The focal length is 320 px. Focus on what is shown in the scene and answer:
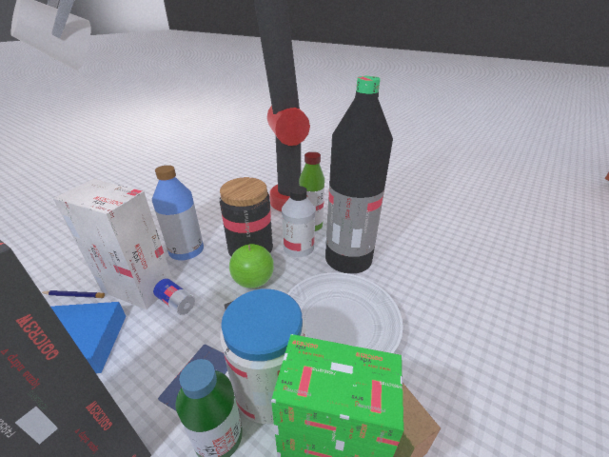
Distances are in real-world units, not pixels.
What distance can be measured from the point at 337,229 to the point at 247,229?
150 millimetres

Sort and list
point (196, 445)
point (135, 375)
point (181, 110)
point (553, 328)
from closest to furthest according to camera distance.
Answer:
point (196, 445)
point (135, 375)
point (553, 328)
point (181, 110)

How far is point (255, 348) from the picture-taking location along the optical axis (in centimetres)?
29.4

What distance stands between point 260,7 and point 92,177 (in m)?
0.647

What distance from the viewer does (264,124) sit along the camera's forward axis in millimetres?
1235

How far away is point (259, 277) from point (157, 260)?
159mm

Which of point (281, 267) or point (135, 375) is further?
point (281, 267)

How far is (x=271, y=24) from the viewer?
20.71 inches

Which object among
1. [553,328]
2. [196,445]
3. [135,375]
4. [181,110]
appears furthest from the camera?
[181,110]

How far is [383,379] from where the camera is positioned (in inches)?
9.83

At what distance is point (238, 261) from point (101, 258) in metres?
0.195

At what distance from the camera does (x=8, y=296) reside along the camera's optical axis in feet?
0.601

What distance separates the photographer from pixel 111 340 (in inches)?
17.57

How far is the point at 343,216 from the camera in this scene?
505 millimetres

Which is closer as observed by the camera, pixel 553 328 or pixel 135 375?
pixel 135 375

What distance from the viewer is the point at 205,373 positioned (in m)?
0.287

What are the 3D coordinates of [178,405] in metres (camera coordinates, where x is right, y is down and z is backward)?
(-0.116, 0.162, -0.296)

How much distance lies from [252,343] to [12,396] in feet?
0.545

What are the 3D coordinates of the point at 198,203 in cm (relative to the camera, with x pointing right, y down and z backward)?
(-25.1, -6.0, -76.1)

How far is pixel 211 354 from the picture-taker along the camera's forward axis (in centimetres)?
43.9

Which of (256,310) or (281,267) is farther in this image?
(281,267)

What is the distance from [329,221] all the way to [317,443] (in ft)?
1.099

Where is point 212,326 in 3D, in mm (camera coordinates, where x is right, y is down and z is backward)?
(-136, 145, -478)
